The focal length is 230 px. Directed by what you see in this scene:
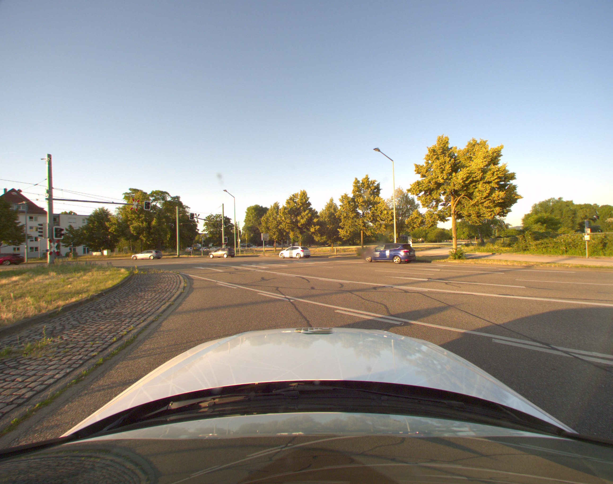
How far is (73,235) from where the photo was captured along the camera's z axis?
38.2 metres

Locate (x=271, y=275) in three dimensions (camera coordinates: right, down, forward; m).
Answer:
(-1.96, 1.72, 11.45)

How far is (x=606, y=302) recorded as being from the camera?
18.4 feet

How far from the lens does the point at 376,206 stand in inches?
980

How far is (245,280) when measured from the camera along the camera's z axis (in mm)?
9896

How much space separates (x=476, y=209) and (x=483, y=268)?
17.7ft

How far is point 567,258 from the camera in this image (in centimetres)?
1677

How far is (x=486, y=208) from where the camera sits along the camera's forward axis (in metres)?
16.5

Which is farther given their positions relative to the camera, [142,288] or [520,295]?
[142,288]

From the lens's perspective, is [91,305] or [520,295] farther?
[520,295]

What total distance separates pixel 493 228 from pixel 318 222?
32.0 m

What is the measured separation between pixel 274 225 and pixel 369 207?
2254cm

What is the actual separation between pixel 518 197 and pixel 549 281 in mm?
11688

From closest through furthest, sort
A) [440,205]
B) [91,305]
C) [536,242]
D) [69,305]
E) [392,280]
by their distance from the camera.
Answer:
[69,305] < [91,305] < [392,280] < [440,205] < [536,242]

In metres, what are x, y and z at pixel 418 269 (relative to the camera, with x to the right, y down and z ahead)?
(6.20, 1.67, 13.25)

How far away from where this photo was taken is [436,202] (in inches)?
793

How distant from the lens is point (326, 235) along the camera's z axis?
41.5m

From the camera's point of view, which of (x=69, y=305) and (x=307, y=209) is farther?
(x=307, y=209)

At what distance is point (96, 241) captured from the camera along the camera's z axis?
4436 cm

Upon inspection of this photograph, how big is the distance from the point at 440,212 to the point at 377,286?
15.6 metres

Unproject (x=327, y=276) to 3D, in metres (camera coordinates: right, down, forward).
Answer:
(0.78, 1.67, 10.82)

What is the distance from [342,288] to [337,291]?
17.7 inches

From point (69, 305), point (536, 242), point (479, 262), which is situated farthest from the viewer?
point (536, 242)
